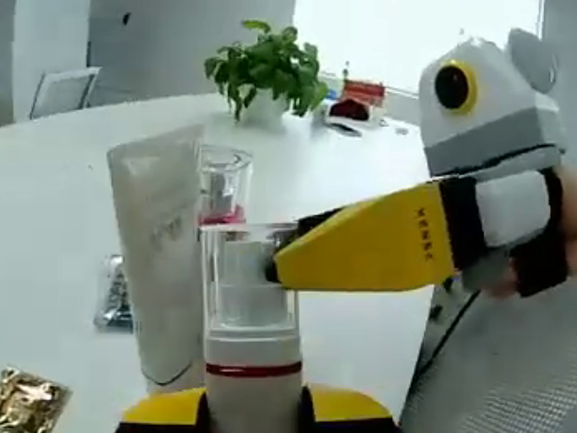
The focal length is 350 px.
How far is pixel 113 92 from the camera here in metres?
2.981

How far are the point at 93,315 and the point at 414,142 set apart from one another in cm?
130.9

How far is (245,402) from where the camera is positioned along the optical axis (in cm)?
8.8

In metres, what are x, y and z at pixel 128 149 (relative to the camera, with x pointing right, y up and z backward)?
(-0.063, 0.027, -0.128)

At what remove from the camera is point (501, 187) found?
9.6 cm

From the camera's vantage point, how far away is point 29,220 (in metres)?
0.386

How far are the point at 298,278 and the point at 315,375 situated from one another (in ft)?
0.716

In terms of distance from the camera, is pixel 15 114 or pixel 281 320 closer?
pixel 281 320

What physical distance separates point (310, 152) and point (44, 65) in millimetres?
2492

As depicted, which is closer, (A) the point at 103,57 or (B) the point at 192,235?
(B) the point at 192,235

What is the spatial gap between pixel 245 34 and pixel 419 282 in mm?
2762

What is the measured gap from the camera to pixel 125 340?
0.852 feet

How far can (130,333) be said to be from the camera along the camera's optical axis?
26.8 centimetres

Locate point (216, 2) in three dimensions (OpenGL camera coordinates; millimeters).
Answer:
(-528, 1711, -2388)

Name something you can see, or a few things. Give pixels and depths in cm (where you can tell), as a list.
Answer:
- white pump bottle (251, 412): 8.9 cm
- gold sachet (22, 408): 16.9 cm
- dark sachet (113, 292): 30.4 cm
- white tube (158, 253): 15.7 cm
- potted plant (268, 70): 95.2 cm
- mesh chair (562, 412)

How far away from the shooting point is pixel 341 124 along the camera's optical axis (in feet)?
4.326

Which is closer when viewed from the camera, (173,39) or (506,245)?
(506,245)

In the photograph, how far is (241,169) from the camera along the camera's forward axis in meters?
0.200
